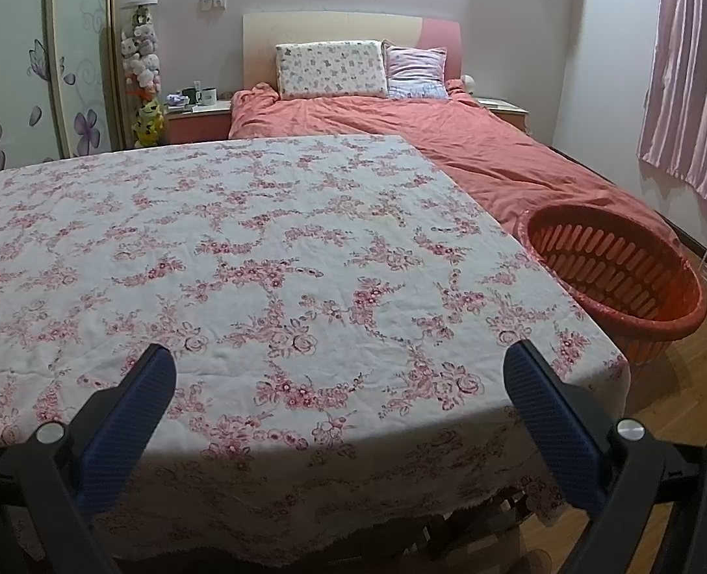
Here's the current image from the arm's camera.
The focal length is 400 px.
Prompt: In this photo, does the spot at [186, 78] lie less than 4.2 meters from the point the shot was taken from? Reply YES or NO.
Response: YES

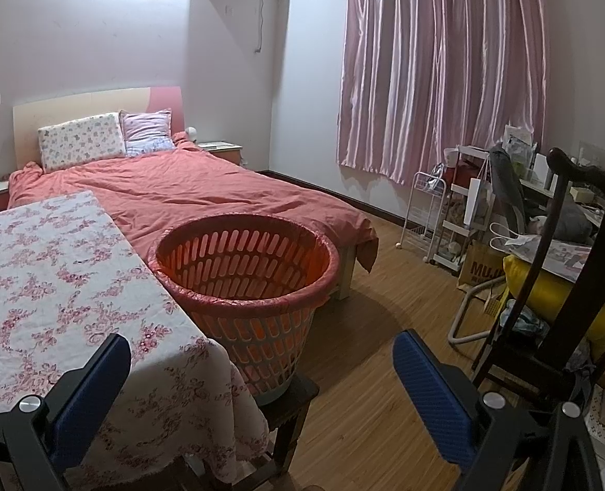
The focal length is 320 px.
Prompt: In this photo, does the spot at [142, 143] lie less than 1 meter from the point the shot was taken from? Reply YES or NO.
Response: NO

